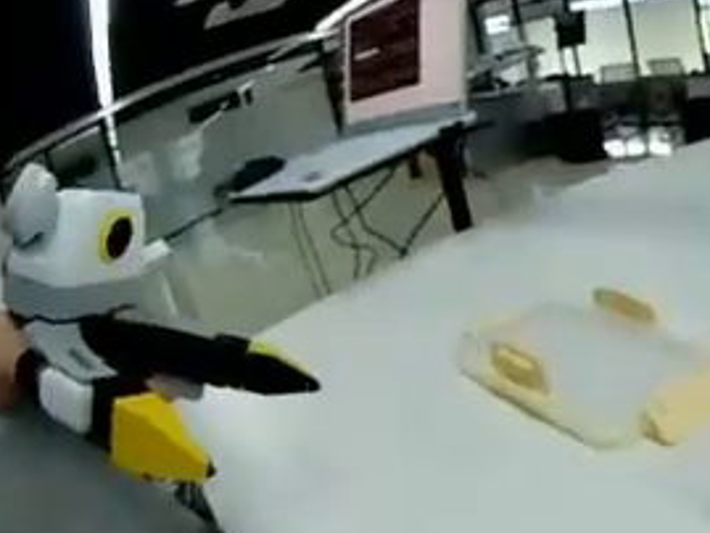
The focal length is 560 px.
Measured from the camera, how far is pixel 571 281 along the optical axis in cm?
48.9

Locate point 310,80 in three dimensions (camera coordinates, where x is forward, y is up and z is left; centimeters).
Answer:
(557.6, 191.1, 56.2)

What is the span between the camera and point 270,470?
0.374m

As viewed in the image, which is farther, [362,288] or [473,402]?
[362,288]

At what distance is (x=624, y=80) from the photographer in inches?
190.09

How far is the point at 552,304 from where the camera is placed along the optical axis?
0.447 m

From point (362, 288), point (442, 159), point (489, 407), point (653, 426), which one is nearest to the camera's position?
point (653, 426)

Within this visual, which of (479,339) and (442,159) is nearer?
(479,339)

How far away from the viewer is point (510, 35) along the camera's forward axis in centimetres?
558.7

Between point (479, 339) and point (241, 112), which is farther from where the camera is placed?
point (241, 112)

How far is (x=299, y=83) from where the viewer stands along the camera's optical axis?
18.308ft

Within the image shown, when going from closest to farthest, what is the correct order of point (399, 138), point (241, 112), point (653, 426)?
1. point (653, 426)
2. point (399, 138)
3. point (241, 112)

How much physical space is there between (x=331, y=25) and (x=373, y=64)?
17.501 feet

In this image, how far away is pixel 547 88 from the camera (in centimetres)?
511.0

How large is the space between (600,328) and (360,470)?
0.664ft

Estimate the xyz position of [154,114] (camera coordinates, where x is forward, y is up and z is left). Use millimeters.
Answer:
(5632, 1691, 2224)

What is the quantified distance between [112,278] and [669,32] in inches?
225.11

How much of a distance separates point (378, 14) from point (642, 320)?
75.1cm

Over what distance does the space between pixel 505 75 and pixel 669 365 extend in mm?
5604

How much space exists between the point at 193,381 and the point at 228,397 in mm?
216

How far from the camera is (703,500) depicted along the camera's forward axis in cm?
20.4

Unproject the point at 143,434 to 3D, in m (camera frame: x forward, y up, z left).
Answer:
(0.212, -0.060, 0.090)

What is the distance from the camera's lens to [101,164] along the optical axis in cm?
559.2
